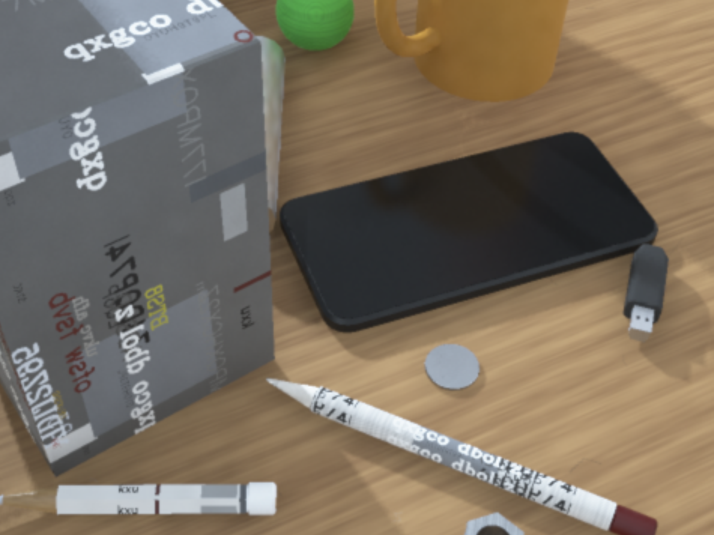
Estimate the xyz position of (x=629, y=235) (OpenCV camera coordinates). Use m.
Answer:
(0.117, -0.014, 0.442)

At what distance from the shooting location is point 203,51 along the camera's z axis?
0.930 ft

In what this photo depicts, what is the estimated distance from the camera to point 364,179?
18.54 inches

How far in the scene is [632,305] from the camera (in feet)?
1.36

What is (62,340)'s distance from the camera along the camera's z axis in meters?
0.32

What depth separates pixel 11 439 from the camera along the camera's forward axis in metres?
0.38

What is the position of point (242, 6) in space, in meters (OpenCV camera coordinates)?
(-0.062, -0.141, 0.556)

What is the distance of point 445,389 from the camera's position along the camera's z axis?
15.58 inches

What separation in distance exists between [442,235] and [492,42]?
10.6 centimetres

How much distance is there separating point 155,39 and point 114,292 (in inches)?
3.19

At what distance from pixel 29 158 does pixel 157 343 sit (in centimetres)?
10.1

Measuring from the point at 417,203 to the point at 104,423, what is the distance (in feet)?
0.55

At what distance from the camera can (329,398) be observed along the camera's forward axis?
380 millimetres

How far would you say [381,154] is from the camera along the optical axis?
1.583 ft
